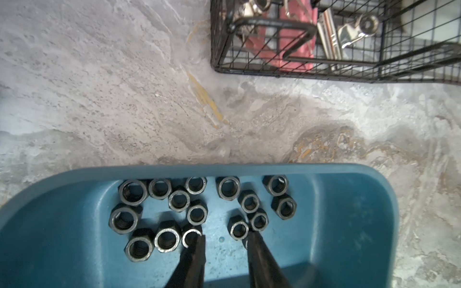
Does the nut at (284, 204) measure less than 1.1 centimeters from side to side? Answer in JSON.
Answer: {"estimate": false}
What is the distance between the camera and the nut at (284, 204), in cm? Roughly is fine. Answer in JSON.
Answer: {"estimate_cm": 16}
